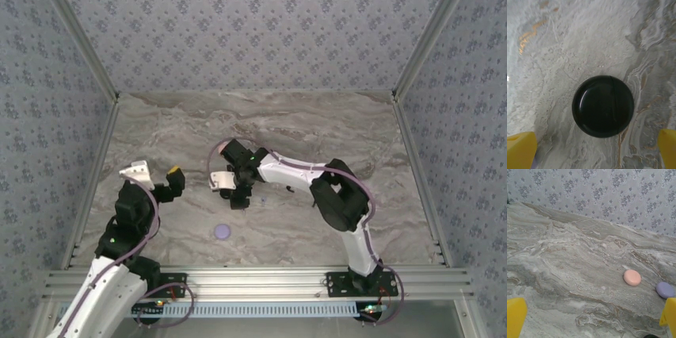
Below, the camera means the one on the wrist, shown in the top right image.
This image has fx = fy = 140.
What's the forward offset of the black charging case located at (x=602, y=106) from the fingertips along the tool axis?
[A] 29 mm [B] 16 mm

B

